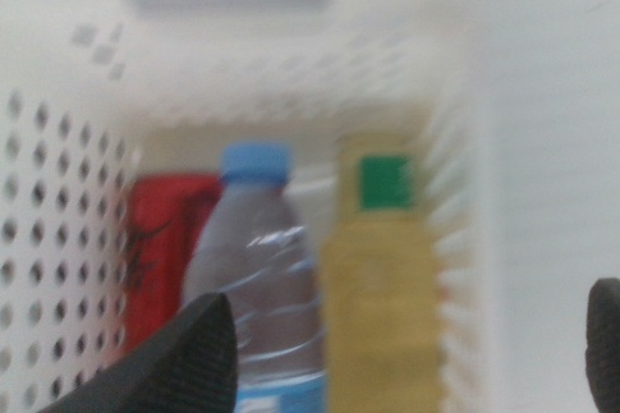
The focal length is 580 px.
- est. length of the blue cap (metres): 0.028
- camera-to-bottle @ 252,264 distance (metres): 0.230
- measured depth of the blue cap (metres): 0.246
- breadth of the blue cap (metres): 0.016
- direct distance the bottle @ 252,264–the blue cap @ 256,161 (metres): 0.044
